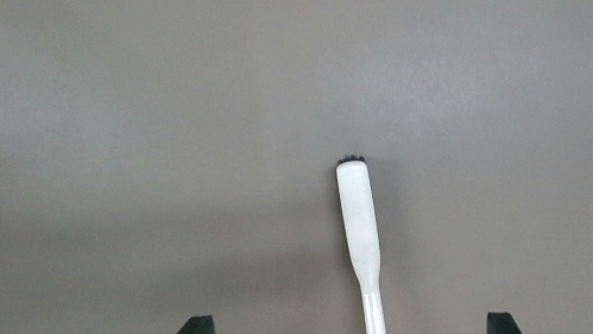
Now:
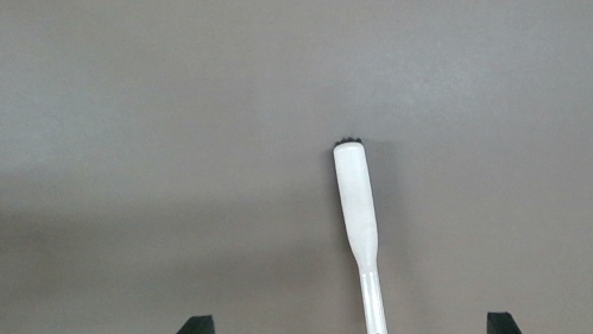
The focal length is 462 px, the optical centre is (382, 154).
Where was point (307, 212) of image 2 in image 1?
[309, 230]
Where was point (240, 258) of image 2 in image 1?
[241, 276]
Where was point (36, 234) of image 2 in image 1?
[36, 251]
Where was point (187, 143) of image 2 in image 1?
[189, 160]
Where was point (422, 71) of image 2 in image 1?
[426, 90]
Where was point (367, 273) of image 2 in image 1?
[369, 294]
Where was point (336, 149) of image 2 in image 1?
[339, 167]
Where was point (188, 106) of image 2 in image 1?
[191, 123]
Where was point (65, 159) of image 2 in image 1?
[67, 176]
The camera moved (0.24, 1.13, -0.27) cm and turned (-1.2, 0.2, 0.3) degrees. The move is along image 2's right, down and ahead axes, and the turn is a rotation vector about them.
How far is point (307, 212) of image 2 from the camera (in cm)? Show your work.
Same point in image 1: (309, 230)
Lens distortion: small
With the camera's turn undone = (309, 230) rotated by (1.2, -0.2, -0.3) degrees = (308, 221)
Shift in y = 221 - 212 = 9 px, too small to triangulate
Depth ≈ 61.7 cm
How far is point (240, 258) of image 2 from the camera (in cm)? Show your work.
Same point in image 1: (241, 276)
Lens distortion: small
With the camera's turn undone = (241, 276) rotated by (1.2, -0.2, -0.3) degrees = (241, 267)
Shift in y = 267 - 258 = 9 px, too small to triangulate
Depth ≈ 61.7 cm
